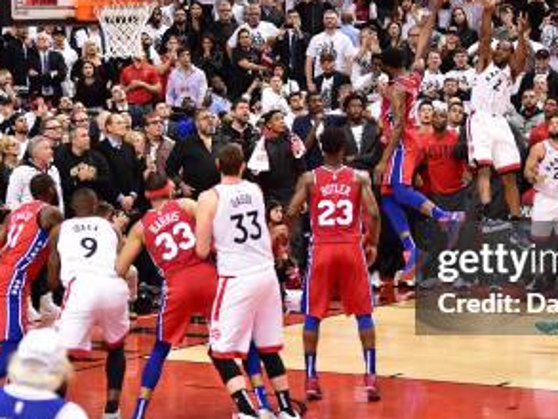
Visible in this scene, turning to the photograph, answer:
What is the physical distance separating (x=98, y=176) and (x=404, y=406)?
575 cm

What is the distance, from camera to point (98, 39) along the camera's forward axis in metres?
23.8

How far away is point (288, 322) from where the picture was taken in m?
19.1

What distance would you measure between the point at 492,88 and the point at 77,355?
6174 mm

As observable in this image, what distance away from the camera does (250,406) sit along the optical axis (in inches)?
524

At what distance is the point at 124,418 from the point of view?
14485 millimetres

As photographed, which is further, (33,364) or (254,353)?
(254,353)

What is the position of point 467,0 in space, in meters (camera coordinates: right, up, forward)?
(2.49, 2.76, 24.93)

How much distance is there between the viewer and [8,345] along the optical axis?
1371 cm

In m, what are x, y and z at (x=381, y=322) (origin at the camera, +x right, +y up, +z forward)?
(1.04, -1.14, 19.14)

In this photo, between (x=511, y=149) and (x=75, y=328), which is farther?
(x=511, y=149)

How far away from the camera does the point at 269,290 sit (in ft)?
43.8

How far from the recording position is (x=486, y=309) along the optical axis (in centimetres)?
1976

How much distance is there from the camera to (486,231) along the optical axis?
20.8 m

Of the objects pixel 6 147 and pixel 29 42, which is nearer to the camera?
pixel 6 147

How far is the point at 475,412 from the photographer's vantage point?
1464 cm

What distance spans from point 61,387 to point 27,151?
1166 cm

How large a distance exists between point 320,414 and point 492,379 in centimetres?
214

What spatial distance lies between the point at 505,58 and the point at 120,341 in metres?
8.58

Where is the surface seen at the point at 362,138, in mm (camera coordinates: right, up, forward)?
(926, 789, 20895)

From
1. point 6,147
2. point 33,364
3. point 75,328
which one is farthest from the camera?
point 6,147

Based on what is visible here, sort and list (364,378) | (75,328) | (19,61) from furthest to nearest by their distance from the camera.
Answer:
(19,61), (364,378), (75,328)

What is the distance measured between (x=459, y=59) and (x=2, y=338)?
409 inches
